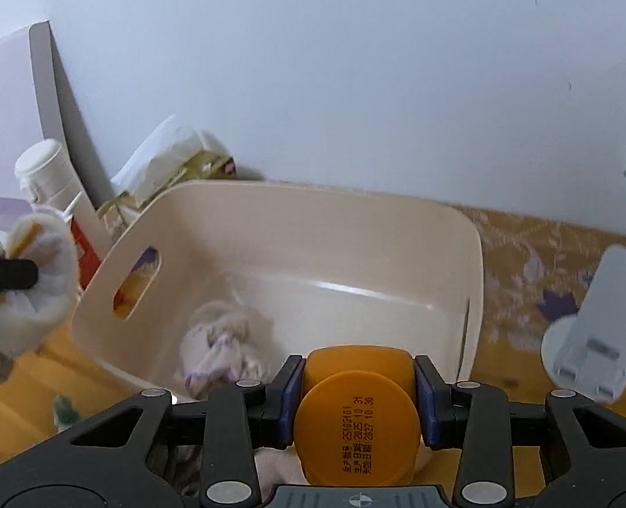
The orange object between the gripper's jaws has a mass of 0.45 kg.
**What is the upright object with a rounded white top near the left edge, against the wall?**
A white bottle

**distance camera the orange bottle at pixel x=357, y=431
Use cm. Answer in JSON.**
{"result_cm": 9.4}

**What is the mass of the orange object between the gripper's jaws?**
The orange object has a mass of 0.45 kg.

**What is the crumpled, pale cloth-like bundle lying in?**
A beige plastic bin

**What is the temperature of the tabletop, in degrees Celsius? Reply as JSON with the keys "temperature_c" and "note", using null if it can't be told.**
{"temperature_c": null, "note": "The temperature can't be told from the photo."}

